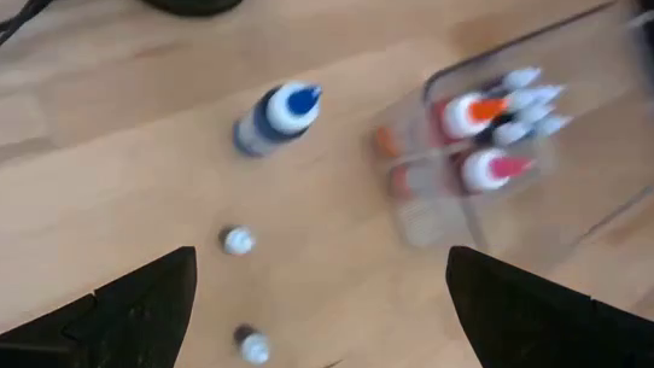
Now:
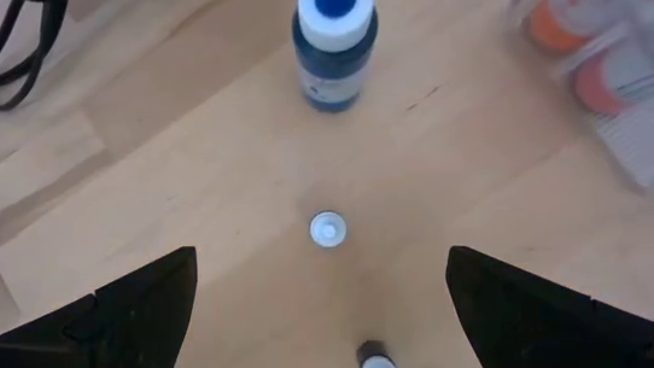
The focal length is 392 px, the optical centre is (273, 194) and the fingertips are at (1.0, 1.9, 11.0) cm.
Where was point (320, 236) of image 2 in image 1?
[239, 245]
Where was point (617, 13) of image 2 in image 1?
[419, 148]
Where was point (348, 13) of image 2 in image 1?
[302, 115]
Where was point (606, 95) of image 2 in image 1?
[404, 190]
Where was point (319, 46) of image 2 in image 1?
[276, 127]
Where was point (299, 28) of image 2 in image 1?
[266, 109]
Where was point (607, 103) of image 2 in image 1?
[404, 194]
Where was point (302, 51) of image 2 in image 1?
[256, 121]
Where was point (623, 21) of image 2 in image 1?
[421, 152]
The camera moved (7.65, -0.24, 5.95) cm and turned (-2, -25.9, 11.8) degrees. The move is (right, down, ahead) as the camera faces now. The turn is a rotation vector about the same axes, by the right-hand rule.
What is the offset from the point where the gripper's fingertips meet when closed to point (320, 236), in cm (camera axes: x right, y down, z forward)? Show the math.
Same point in image 1: (239, 245)
Lens distortion: small
Corrected for the turn = (239, 245) rotated by (2, 25.9, -11.8) degrees = (432, 221)
Shift in x = 432 - 320 = 112 px
Pixels from centre = 432 - 273 = 159 px
Depth = (focal length × move right - pixels from centre × move ahead) / shift = (392 × 7.65 - 159 × 5.95) / 112 = (2998.8 - 946.05) / 112 = 2052.75 / 112 = 18.3 cm
Right of the camera = (x - centre x) × depth / focal length = (320 - 273) × 18.3 / 392 = 2.2 cm
Down from the camera = (y - centre y) × depth / focal length = (236 - 194) × 18.3 / 392 = 2.0 cm
From the fingertips = (right, down, depth) - fingertips = (2.2, 2.0, 18.3) - (1.0, 1.9, 11.0) = (1.2, 0.1, 7.3) cm
Is that point where the fingertips would close? no
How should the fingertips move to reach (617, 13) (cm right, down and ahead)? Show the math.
Same point in image 1: (419, 148)
Lens distortion: too large to triangulate
Depth by eye ≈ 17.2 cm
Right of the camera ≈ 15.3 cm
Down from the camera ≈ -8.0 cm
From the fingertips = (right, down, depth) - fingertips = (15.3, -8.0, 17.2) - (1.0, 1.9, 11.0) = (14.3, -9.9, 6.2) cm
Is that point where the fingertips would close? no
